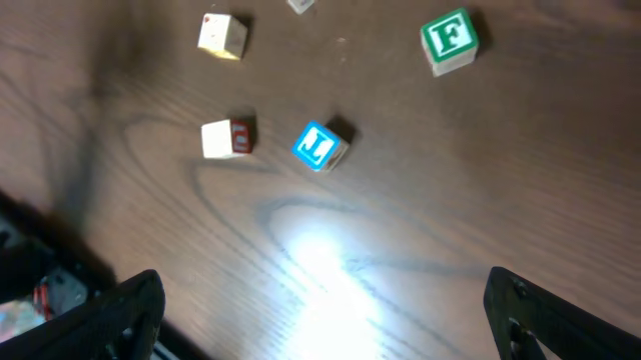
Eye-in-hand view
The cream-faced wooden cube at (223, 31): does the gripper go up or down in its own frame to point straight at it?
Up.

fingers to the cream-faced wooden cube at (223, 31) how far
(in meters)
About 0.265 m.

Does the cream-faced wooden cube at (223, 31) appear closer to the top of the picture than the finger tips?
Yes.

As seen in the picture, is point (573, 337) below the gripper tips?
Yes.

